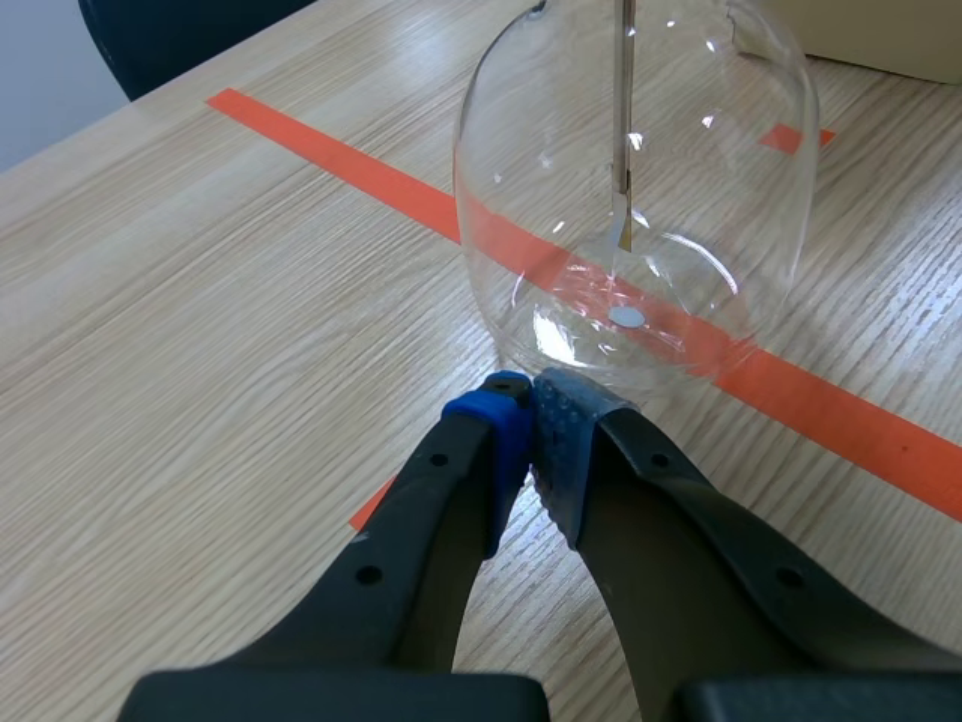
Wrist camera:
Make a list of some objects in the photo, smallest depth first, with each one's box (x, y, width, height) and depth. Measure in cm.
- orange tape: [209, 89, 753, 431], 15.1 cm
- dark blue chair: [80, 0, 233, 99], 42.5 cm

